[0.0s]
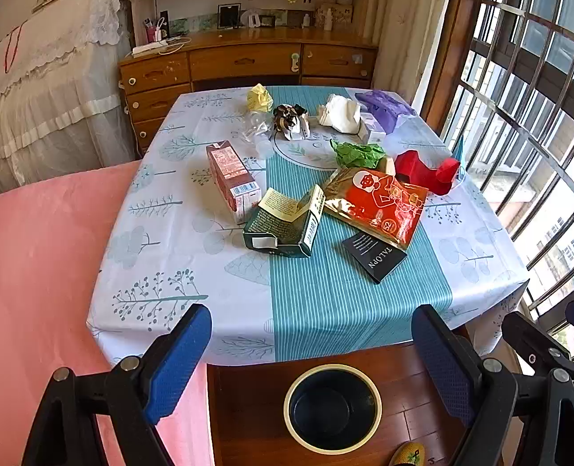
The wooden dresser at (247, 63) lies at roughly 1.010 m from the camera.
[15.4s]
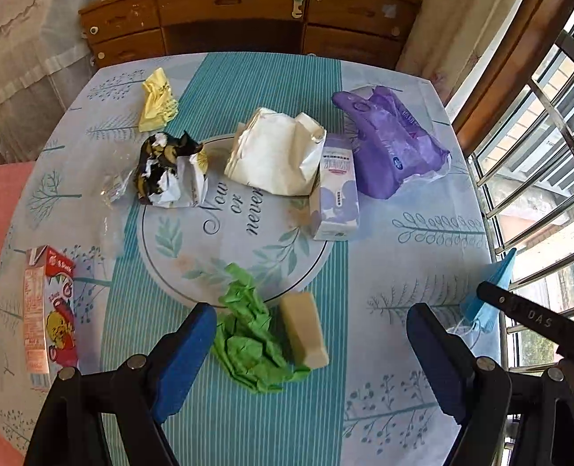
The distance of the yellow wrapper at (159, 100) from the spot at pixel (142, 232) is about 0.161 m.
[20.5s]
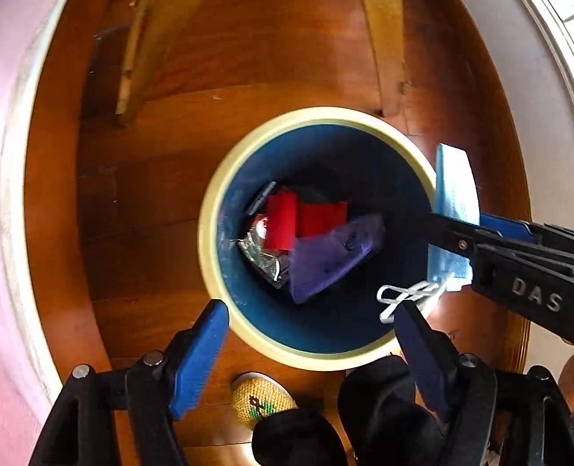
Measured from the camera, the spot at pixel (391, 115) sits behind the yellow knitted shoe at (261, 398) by 0.074 m.
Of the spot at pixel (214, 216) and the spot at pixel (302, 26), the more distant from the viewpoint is the spot at pixel (302, 26).
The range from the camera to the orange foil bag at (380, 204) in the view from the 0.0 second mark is 0.367 m.
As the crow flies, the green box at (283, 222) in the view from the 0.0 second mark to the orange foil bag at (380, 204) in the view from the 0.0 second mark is 0.140 m.
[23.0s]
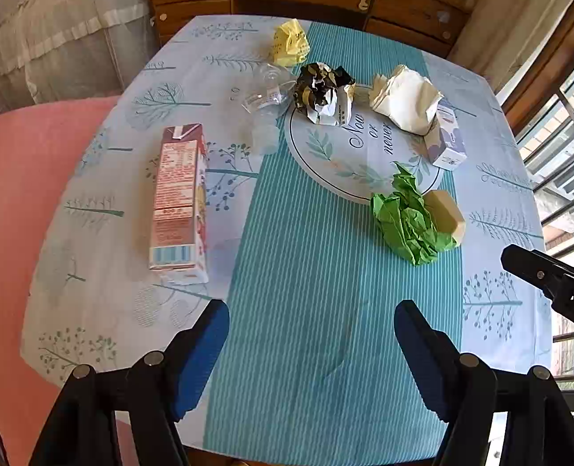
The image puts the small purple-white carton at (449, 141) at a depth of 0.270 m.
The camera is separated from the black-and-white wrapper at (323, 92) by 0.267 m.
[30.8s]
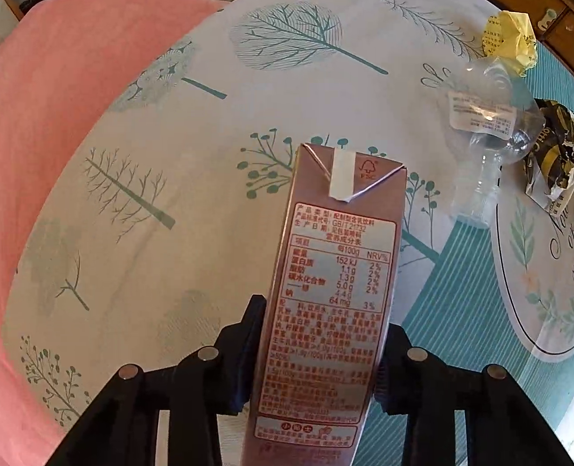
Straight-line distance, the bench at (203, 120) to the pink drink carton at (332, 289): 0.132 m.
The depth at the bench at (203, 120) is 0.152 m.
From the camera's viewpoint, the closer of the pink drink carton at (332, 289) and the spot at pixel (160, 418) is the pink drink carton at (332, 289).
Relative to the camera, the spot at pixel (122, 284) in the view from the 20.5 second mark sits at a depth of 0.419 m.
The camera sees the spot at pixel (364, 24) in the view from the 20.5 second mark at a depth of 0.502 m.
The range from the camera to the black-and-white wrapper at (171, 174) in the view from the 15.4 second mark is 0.230 m.
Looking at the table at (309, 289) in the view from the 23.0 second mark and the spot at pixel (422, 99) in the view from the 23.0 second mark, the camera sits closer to the table at (309, 289) in the view from the 23.0 second mark.
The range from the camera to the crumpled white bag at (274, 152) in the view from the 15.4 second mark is 0.242 m.
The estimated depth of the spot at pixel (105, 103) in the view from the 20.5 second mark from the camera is 0.403 m.
